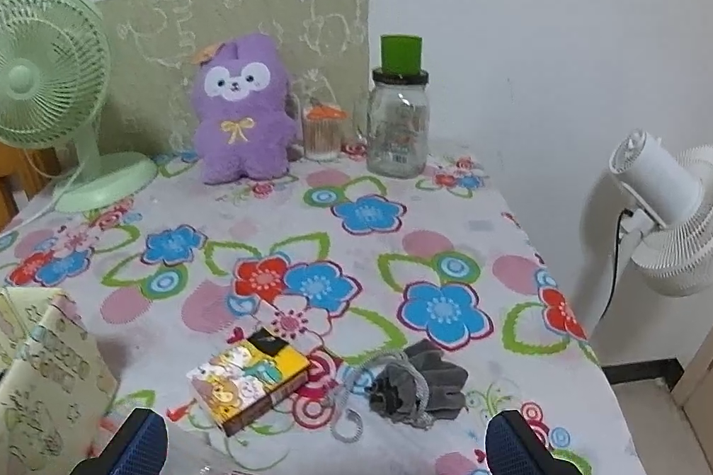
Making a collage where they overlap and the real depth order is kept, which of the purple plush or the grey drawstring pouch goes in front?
the grey drawstring pouch
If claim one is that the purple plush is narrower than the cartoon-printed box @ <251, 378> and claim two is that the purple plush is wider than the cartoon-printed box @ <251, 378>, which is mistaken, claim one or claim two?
claim one
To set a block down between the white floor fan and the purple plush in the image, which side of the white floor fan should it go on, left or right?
left
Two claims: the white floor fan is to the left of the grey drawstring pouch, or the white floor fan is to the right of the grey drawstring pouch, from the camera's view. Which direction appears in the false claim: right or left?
left
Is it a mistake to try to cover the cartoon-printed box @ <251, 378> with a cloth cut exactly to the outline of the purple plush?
no
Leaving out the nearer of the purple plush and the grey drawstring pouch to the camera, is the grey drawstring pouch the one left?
no
